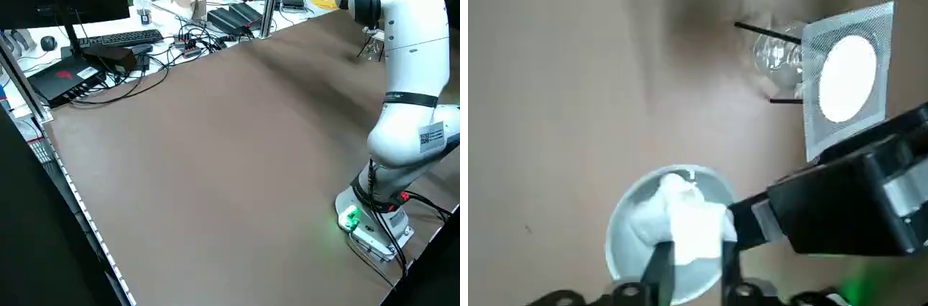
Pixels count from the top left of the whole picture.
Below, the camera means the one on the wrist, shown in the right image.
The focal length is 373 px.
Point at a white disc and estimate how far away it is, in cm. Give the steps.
Pixel: (847, 79)
Edges: (833, 120), (861, 36)
Span in pixels = √((861 − 833)² + (120 − 36)²) = 89 px
Real span ≈ 7.9 cm
Distance from the camera = focal length × real span / span in pixels = 373 × 7.9 / 89 = 33.1 cm
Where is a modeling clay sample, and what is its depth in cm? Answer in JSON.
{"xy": [661, 210], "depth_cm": 15.2}
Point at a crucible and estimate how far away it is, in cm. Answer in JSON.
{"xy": [622, 244], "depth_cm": 18.2}
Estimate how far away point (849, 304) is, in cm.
72.4
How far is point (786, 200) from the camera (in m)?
0.172
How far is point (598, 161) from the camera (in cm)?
37.0
